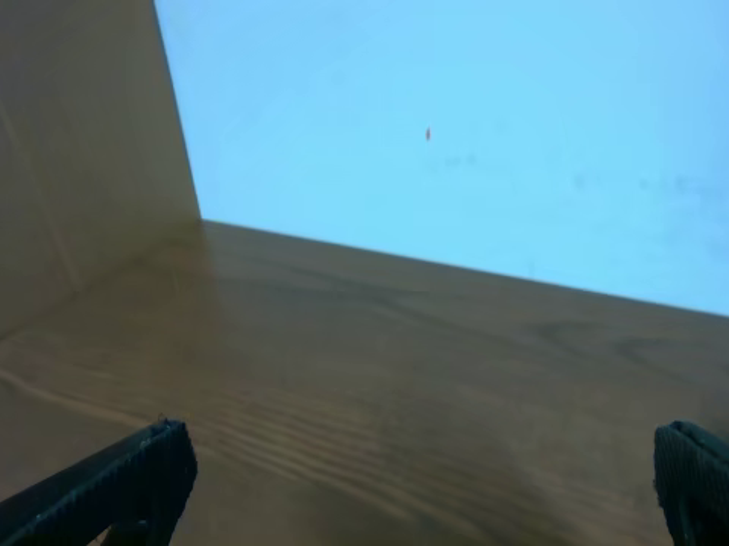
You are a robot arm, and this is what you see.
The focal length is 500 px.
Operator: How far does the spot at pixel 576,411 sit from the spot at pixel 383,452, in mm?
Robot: The vector from the spot at pixel 383,452 to the spot at pixel 576,411 has a length of 177 mm.
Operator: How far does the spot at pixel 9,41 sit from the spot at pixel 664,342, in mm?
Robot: The vector from the spot at pixel 664,342 to the spot at pixel 9,41 has a length of 728 mm.
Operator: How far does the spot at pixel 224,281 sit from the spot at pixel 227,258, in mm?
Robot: The vector from the spot at pixel 227,258 to the spot at pixel 224,281 has a length of 58 mm.
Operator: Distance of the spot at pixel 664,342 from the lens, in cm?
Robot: The spot at pixel 664,342 lies at roughly 50.0 cm from the camera.
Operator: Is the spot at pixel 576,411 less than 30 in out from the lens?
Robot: yes
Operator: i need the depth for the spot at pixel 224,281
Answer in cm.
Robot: The spot at pixel 224,281 lies at roughly 62.3 cm from the camera.
